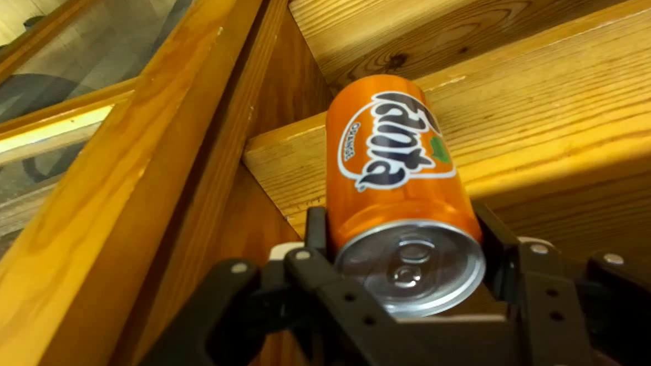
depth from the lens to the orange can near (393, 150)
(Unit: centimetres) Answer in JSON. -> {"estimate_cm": 15.9}
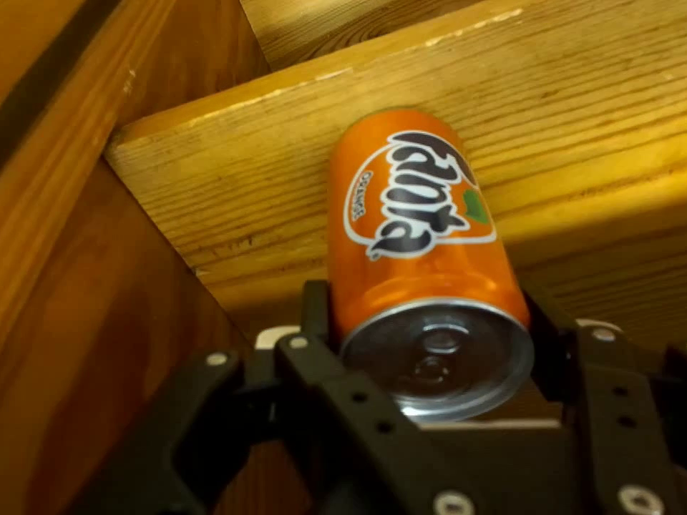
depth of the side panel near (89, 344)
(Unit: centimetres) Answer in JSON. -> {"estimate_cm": 16.1}
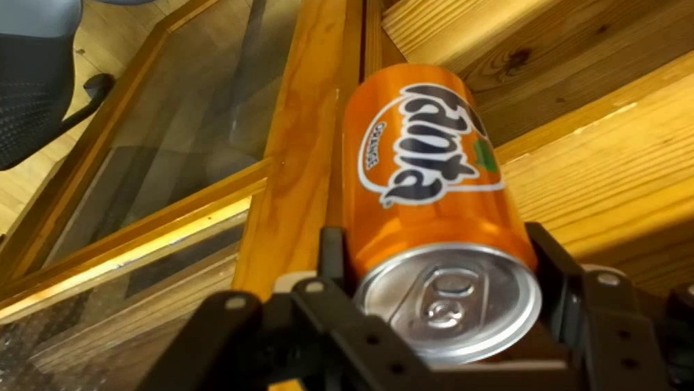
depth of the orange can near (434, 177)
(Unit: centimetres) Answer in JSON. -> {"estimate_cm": 15.0}
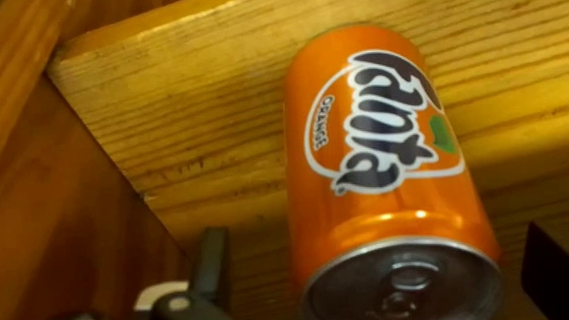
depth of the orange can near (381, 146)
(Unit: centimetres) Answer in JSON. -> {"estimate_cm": 16.1}
